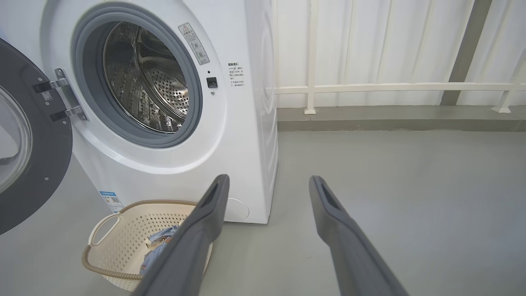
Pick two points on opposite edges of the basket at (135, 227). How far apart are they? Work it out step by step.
Real span ≈ 22.2 cm
Edges: (101, 275), (157, 199)
Span in the image = sqrt((157 - 101)^2 + (275 - 199)^2) = 94 px
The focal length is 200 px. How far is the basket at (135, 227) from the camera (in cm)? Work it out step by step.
Distance from the camera = focal length * real span / span in the image = 200 * 22.2 / 94 = 47.2 cm
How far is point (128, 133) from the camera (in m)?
0.545
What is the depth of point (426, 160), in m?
0.853
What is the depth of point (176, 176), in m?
0.572
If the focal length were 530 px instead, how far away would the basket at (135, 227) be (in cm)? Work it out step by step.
Distance from the camera = focal length * real span / span in the image = 530 * 22.2 / 94 = 125.2 cm
